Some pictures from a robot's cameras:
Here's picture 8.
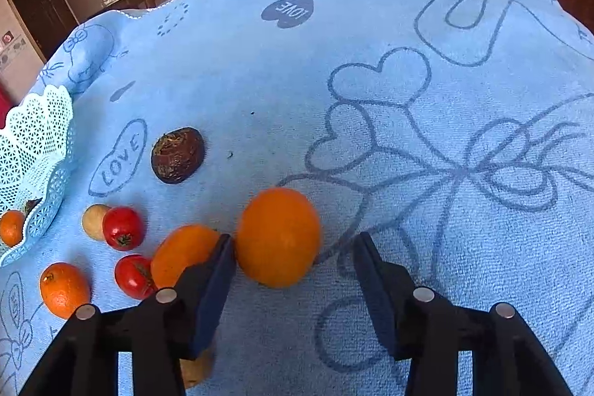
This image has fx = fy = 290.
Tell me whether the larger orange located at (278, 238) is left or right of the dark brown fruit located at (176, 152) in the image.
right

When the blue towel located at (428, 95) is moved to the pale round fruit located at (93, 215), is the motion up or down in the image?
down

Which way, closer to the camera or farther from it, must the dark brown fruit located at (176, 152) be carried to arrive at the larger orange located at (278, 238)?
closer

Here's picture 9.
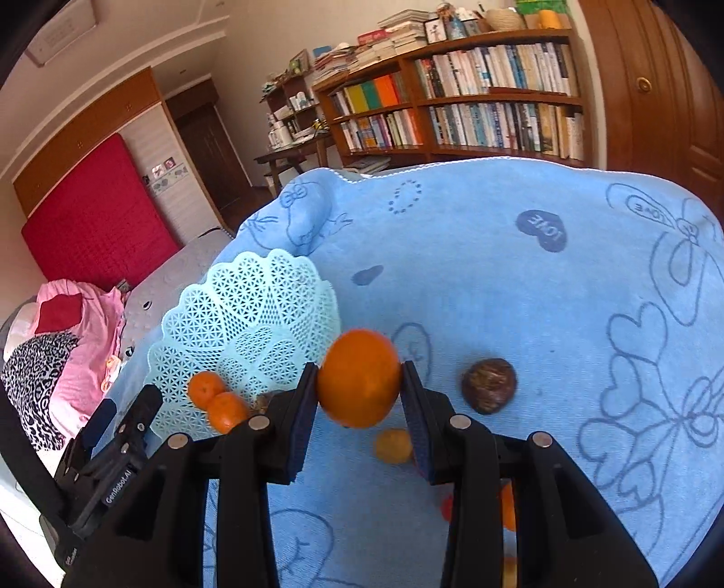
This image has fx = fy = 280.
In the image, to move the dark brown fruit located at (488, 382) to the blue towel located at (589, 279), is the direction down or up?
up

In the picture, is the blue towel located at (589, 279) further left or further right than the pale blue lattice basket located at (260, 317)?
right

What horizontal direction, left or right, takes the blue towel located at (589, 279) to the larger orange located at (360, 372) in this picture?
left

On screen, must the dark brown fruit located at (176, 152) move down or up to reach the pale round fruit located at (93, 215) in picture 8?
down

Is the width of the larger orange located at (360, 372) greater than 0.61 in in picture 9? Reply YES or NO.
YES

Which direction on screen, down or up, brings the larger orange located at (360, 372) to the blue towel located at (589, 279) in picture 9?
up

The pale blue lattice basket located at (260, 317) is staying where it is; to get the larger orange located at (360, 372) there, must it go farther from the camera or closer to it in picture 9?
farther

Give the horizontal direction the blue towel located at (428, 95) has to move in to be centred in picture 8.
left

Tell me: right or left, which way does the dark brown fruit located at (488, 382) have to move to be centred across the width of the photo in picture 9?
left

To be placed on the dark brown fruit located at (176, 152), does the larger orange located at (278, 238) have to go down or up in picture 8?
up

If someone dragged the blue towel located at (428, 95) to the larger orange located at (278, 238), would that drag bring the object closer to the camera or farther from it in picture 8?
closer

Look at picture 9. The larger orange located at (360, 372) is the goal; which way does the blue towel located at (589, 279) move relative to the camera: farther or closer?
closer

